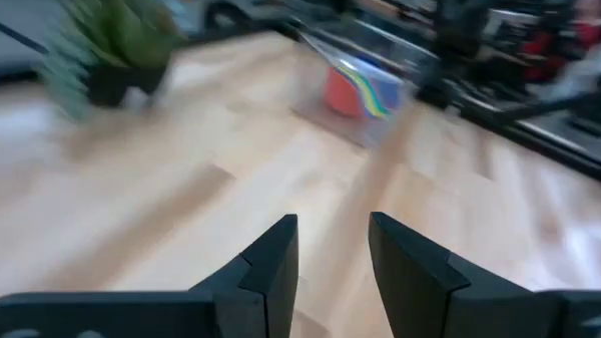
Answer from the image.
So how far away from us is the spot at pixel (502, 149) in this picture? No need to be exact. Spell it out.
Answer:
fifty-eight centimetres
Can you see whether the spot at pixel (204, 185) or the spot at pixel (354, 70) is farther from the camera?
Answer:
the spot at pixel (354, 70)
Tell me the distance from the viewpoint to the spot at pixel (250, 28). No need to be exact. Spell it out.
Answer:
sixty-four centimetres
